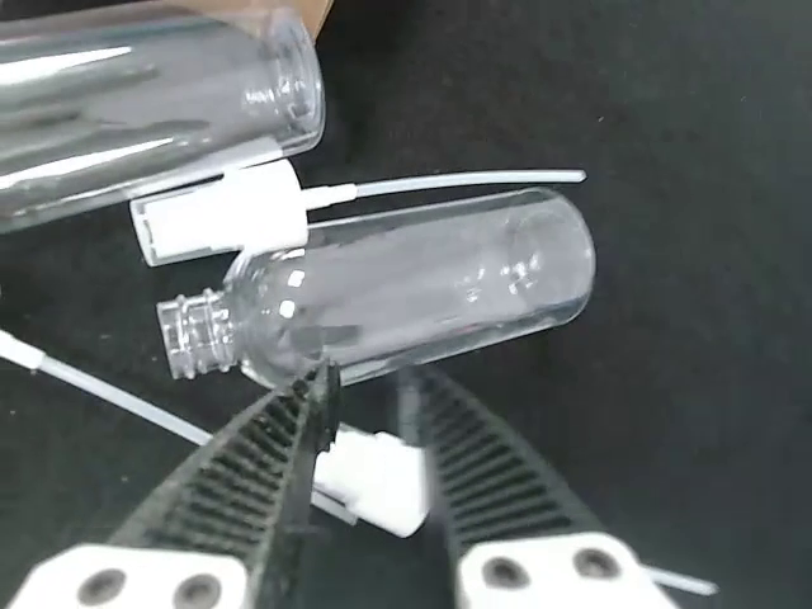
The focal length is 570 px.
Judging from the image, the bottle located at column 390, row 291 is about one hundred eleven millimetres long.
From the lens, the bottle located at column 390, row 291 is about one hundred thirty-eight millimetres away.
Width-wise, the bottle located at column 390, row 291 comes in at thirty-nine millimetres.
